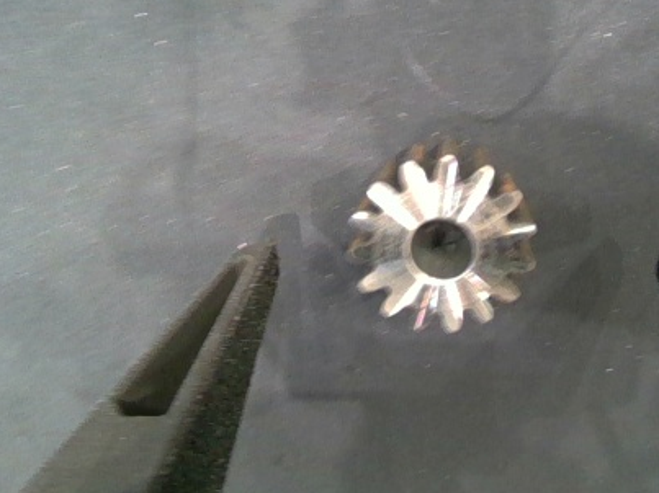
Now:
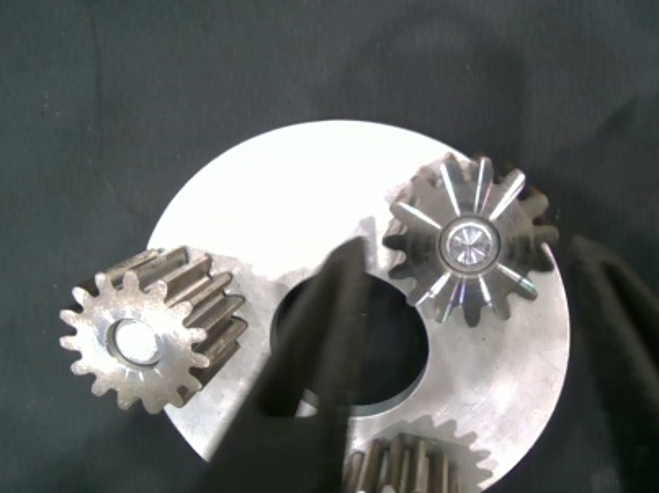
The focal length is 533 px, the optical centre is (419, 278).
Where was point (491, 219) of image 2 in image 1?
moved
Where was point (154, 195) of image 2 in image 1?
out of view
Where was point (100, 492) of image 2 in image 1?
out of view
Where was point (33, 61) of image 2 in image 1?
out of view
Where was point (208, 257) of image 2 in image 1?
out of view
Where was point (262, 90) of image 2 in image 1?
out of view
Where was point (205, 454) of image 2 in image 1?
out of view
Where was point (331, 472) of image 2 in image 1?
on the gripper
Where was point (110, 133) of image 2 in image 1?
out of view
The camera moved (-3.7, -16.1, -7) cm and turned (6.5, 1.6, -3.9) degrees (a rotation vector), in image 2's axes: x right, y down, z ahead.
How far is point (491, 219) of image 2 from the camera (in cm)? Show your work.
Same point in image 1: it moved, so can't triangulate
Estimated depth ≈ 11.8 cm
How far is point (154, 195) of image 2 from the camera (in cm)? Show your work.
Same point in image 1: out of view, so can't triangulate
Estimated depth ≈ 16.4 cm
